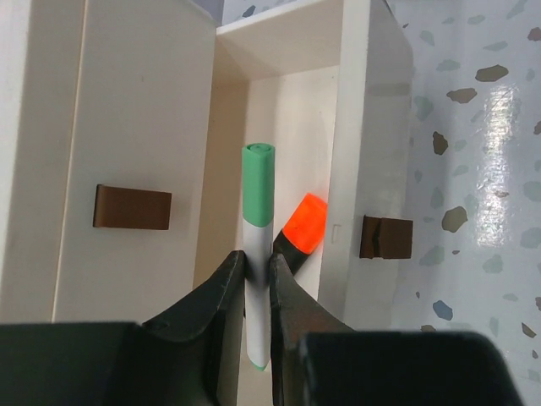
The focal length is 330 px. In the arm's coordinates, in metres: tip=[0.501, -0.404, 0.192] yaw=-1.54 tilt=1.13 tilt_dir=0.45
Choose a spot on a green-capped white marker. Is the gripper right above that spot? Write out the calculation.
Green-capped white marker: at (258, 156)
Spot straight below the gripper: (396, 255)
Gap right in the image ≈ 0.025 m (as if seen from straight overhead; perspective puts the point's pixel left of the landing spot)
Gap up in the image ≈ 0.037 m
Image right, in the arm's axes = (cos(yaw), sin(yaw)) = (cos(-1.54), sin(-1.54)) = (0.031, -1.000)
Image up, in the arm's axes = (-sin(yaw), cos(yaw)) = (1.000, 0.031)
Move = gap right · image right + gap up · image up = 0.025 · (0.031, -1.000) + 0.037 · (1.000, 0.031) = (0.038, -0.024) m
Goal = tip + move = (0.501, -0.404) + (0.038, -0.024) = (0.539, -0.428) m
Length of the move = √(0.038² + (-0.024)²) = 0.045 m
Lined up (within 0.02 m)? 0.045 ≥ 0.02, so no
